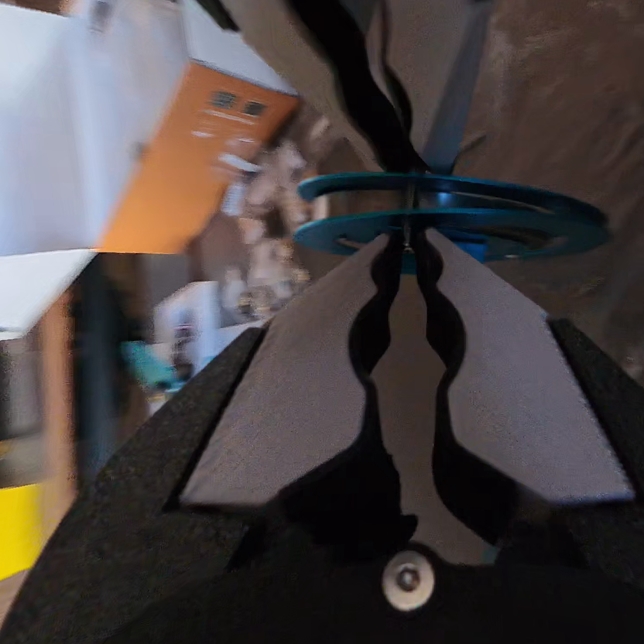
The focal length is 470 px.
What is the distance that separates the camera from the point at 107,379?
1301 mm

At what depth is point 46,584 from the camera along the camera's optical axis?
0.066 metres

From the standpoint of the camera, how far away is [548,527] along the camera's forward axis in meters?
0.059

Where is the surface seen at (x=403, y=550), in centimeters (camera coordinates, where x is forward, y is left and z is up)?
(30.4, -5.6, -14.0)

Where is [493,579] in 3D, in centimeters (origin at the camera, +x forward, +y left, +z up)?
(5.2, -2.0, -2.8)

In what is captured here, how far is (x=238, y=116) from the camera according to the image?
1.230 ft

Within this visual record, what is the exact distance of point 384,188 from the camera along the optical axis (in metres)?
0.136

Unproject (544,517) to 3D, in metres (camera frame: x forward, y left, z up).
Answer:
(0.060, -0.030, -0.026)

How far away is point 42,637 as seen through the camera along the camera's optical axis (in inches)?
2.41

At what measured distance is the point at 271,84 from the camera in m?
0.354

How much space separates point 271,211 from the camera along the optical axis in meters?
0.416

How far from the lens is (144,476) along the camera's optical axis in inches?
2.96
